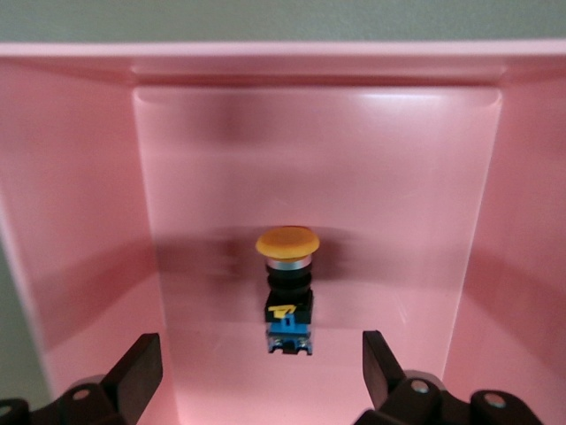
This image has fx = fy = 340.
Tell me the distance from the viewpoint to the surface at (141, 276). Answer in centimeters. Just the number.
23.3

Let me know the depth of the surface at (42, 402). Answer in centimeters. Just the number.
31.7

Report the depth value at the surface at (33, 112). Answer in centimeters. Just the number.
14.8

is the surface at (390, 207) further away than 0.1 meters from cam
Yes

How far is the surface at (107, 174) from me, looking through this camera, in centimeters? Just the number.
19.3

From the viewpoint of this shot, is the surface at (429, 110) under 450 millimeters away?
Yes

